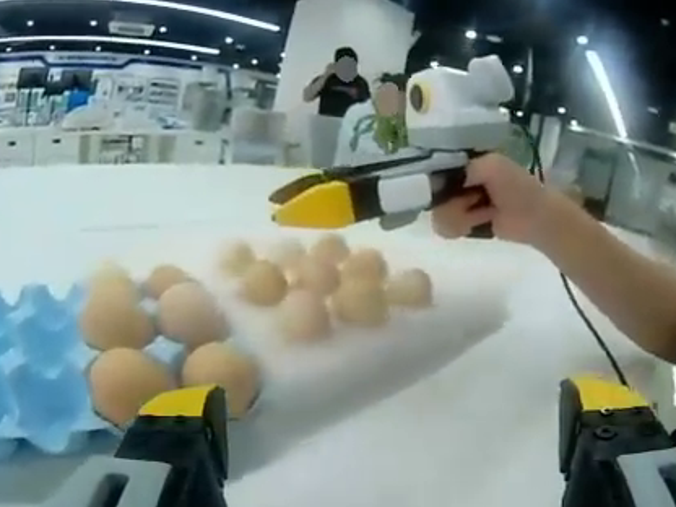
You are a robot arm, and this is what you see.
**Question:** The point at column 278, row 268 or the point at column 522, row 330, farther from camera? Tell me briefly.
**Answer:** Probably the point at column 522, row 330.

**Question:** distance camera the point at column 511, row 343
Tell me briefly.
**Answer:** Roughly 27.5 centimetres from the viewpoint.

**Question:** For the point at column 455, row 208 and the point at column 616, row 199, which is farther from the camera? Tell me briefly.
**Answer:** That would be the point at column 616, row 199.

**Question:** what is distance of the point at column 452, row 33 to the camera
Tell me briefly.
**Answer:** Depth: 350.6 centimetres.

**Question:** Give me the range from the camera to the point at column 377, row 143. Tell me briefly.
**Answer:** 90.0 centimetres.

